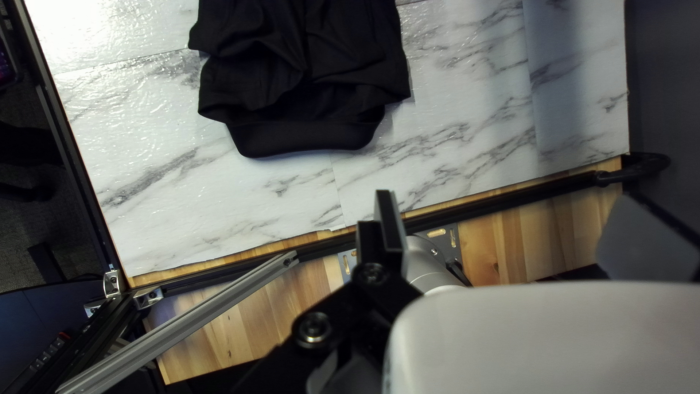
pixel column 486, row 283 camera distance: 0.62 m
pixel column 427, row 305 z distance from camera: 0.07 m
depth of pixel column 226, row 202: 0.52 m
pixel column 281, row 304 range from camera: 0.57 m
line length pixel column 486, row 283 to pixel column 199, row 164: 0.47 m
